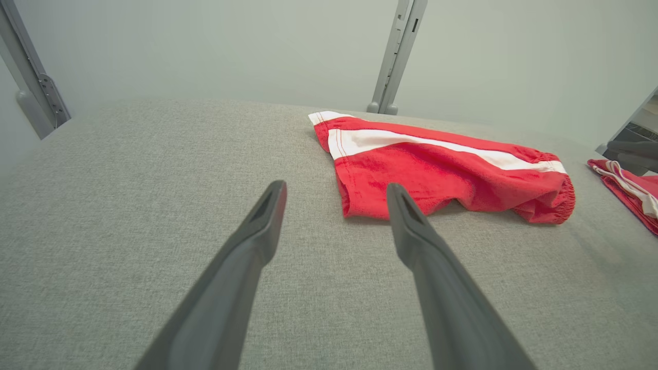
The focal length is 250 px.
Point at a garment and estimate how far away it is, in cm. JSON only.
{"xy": [499, 176], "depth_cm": 26.7}
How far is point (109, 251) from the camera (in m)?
0.200
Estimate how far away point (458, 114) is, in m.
0.907
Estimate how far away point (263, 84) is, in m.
0.773
